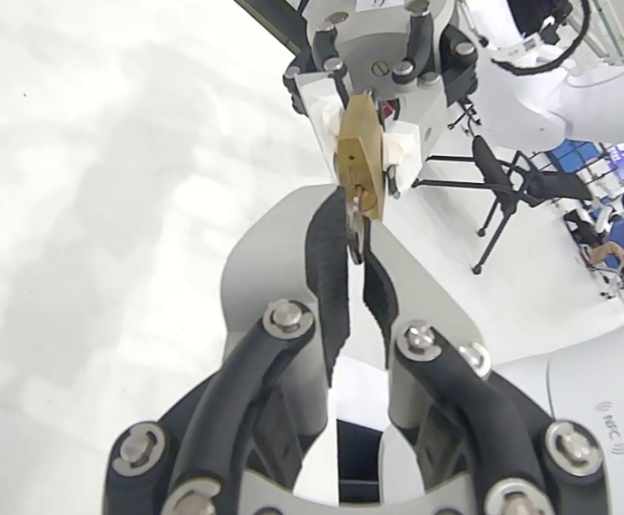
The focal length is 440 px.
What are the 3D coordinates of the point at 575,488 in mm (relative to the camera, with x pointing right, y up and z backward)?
(41, -36, -64)

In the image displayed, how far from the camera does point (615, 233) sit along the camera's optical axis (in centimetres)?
435.7

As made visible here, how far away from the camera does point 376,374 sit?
2.791 feet

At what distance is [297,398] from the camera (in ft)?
0.30

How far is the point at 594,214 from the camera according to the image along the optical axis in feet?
14.48

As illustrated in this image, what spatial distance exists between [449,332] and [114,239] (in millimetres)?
265

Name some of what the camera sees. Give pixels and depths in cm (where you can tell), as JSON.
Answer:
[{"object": "key", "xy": [359, 222]}, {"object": "padlock", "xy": [359, 154], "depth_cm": 13.2}]

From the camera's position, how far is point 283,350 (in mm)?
85

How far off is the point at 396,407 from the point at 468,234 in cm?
272.2

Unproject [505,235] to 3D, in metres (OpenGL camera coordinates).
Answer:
(1.471, 0.164, -3.156)

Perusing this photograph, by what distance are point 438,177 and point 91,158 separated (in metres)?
2.56

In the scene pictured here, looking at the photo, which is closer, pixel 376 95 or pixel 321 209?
pixel 321 209

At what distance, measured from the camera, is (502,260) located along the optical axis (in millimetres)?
2845

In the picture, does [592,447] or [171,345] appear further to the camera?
[171,345]

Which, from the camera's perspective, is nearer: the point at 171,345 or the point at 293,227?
the point at 293,227

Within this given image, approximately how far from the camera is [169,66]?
0.42 m

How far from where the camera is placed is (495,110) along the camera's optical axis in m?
0.48
